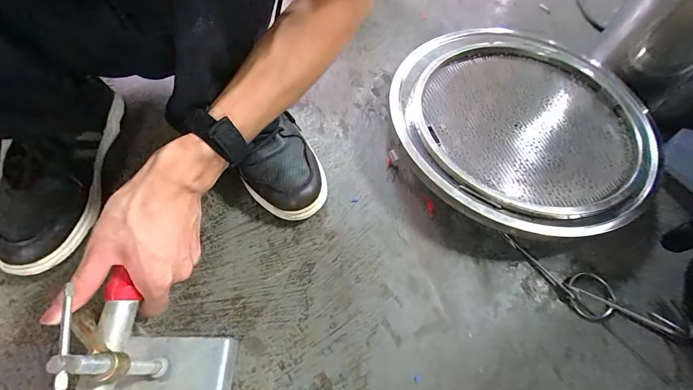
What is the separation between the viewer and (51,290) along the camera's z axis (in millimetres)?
394

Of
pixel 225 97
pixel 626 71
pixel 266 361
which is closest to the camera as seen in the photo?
pixel 225 97

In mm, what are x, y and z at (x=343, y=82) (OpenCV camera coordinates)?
(-5, -194, 592)

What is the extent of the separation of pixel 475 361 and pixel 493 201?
0.184 meters

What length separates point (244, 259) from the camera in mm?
422

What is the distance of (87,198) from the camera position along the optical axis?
0.417 meters

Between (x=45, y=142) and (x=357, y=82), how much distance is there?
43.2 cm

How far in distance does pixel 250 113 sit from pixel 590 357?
0.460m

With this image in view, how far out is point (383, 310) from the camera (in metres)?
0.402

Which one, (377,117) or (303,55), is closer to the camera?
(303,55)

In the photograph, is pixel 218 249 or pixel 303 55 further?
pixel 218 249

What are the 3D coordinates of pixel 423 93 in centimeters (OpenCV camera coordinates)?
(11.5, -15.3, 51.5)

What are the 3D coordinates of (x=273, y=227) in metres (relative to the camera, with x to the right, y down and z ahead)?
(-0.095, 0.042, 0.444)

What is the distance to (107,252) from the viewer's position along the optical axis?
28.0 centimetres

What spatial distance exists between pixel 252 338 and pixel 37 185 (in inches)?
11.57

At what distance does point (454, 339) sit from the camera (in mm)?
391

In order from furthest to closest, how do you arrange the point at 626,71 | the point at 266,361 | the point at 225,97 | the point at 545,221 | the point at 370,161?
the point at 626,71 > the point at 370,161 > the point at 545,221 > the point at 266,361 > the point at 225,97

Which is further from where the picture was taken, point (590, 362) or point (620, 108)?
point (620, 108)

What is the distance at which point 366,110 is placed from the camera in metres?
0.561

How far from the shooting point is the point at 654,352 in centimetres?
39.7

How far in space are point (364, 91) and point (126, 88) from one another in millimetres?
374

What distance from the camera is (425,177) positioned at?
1.446ft

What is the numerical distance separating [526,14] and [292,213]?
2.354 ft
